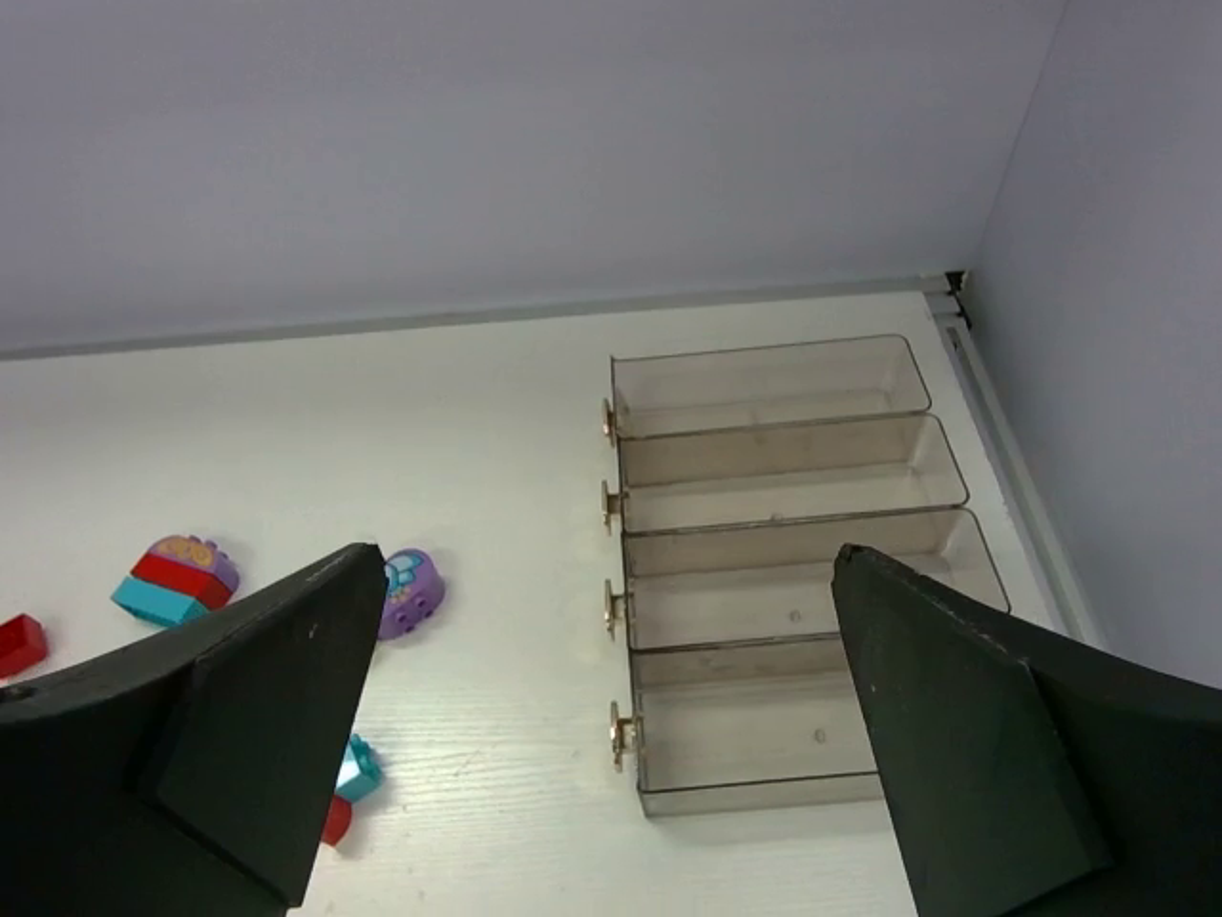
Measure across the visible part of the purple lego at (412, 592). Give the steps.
Real size ~ 5.5 cm
Opposite edges: (409, 631), (416, 551)
Size in the image = sqrt((416 - 409)**2 + (631 - 551)**2) = 80 px
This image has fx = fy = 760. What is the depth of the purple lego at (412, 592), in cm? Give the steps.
Depth = focal length * real size / size in the image = 760 * 5.5 / 80 = 52.2 cm
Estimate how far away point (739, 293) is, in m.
0.717
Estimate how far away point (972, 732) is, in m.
0.091
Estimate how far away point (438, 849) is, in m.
0.437
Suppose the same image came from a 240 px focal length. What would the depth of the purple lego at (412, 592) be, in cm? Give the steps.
Depth = focal length * real size / size in the image = 240 * 5.5 / 80 = 16.5 cm
